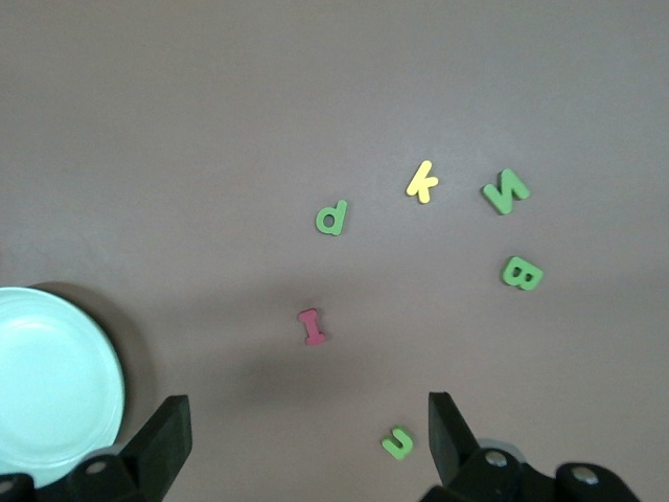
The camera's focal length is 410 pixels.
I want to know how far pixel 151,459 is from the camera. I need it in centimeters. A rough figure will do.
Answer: 12cm
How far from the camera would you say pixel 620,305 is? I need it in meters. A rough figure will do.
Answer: 0.36m
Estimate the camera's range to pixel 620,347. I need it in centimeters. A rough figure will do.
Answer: 36cm
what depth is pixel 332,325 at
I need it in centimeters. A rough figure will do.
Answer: 38cm
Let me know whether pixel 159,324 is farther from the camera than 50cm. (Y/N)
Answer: N
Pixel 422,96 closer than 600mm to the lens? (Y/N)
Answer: Y
